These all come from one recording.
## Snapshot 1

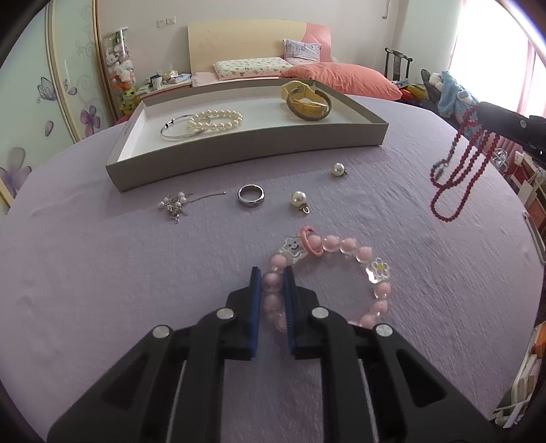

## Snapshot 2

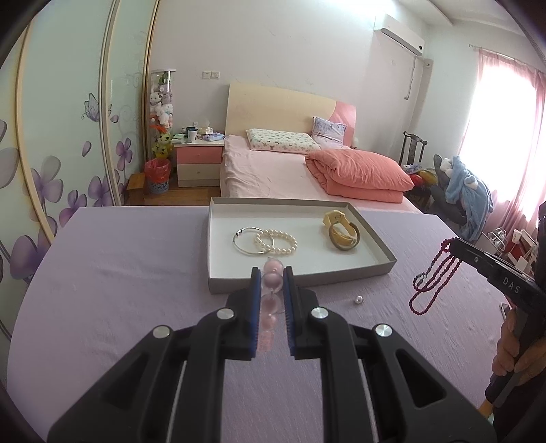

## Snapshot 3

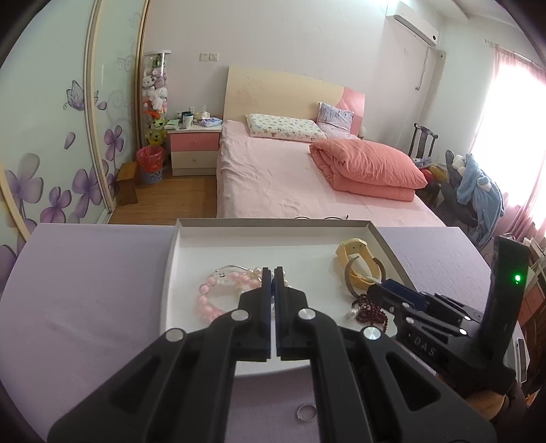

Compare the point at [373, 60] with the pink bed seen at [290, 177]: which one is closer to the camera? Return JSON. {"result": "pink bed seen at [290, 177]"}
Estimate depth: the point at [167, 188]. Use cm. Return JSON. {"result_cm": 159.7}
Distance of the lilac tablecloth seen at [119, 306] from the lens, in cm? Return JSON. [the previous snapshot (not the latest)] {"result_cm": 21.7}
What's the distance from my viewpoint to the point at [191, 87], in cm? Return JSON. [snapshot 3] {"result_cm": 156.9}
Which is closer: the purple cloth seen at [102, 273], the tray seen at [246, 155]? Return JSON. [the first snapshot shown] {"result": "purple cloth"}
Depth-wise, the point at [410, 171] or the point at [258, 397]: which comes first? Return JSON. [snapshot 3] {"result": "point at [258, 397]"}
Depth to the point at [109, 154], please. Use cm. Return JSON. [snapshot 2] {"result_cm": 109.0}
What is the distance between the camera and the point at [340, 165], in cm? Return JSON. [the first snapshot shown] {"result_cm": 19.2}
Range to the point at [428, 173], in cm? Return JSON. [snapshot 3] {"result_cm": 173.7}
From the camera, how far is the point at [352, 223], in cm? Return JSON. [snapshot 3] {"result_cm": 35.3}
